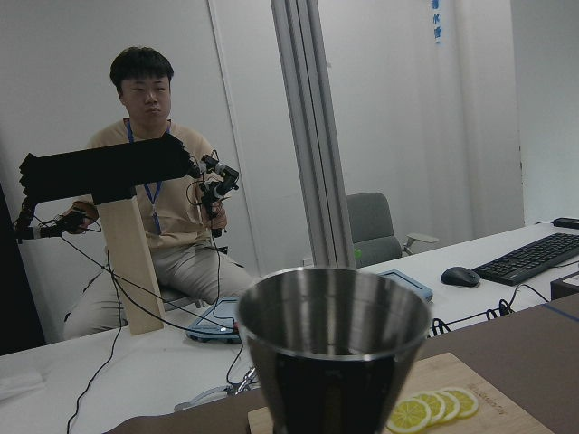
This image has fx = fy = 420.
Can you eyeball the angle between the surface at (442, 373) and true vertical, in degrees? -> 84
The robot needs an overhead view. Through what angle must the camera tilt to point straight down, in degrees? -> 81
